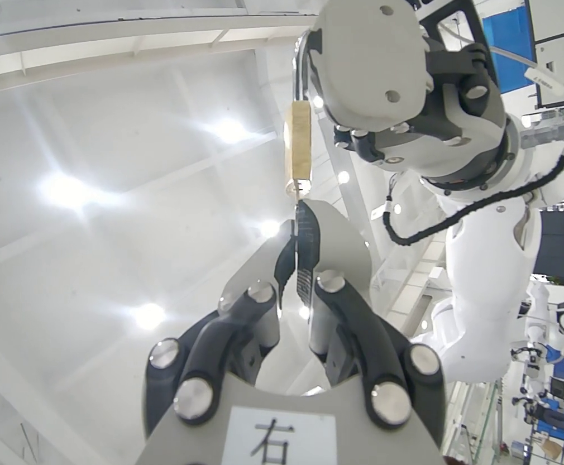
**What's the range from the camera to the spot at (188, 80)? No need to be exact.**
2.8 m

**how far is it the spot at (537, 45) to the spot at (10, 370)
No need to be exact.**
4.1 m

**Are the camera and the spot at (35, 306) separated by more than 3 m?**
no

